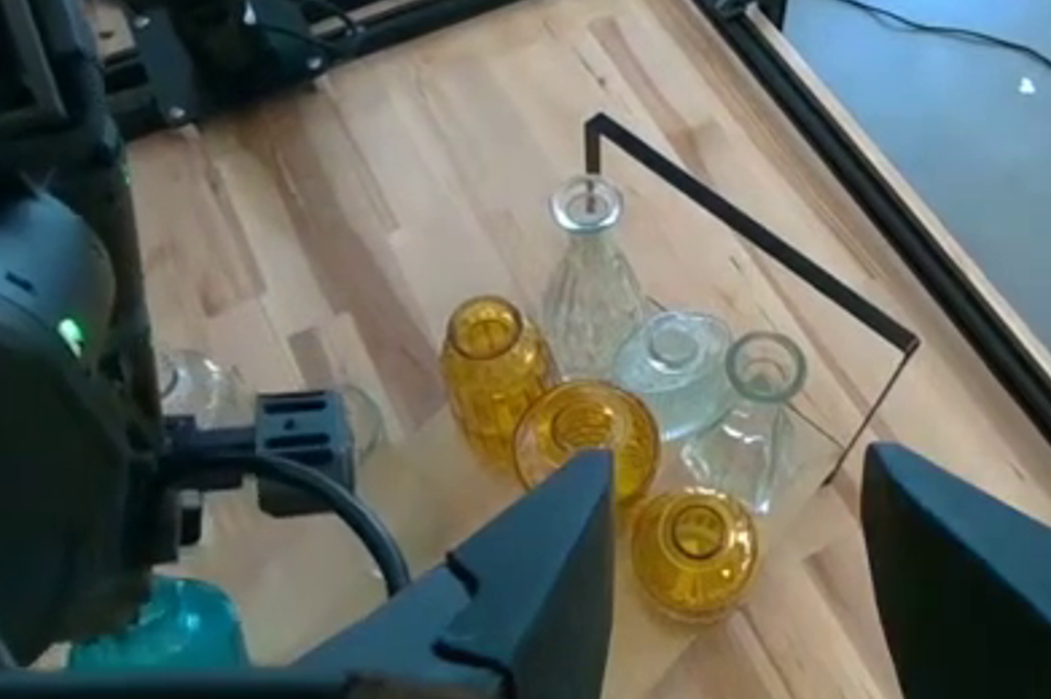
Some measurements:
> Which side should I shove the yellow vase at 692,533 from, right or left, so it slides out of the frame across the more distant side edge?
right
> If the arm must grab whichever item is horizontally nearer the left edge of the image, which does it take, the amber vase at 495,358 or the blue vase at 186,633?
the blue vase
> Would moving the blue vase at 186,633 rightward in the camera view bring it horizontally closer to the yellow vase at 692,533?
yes
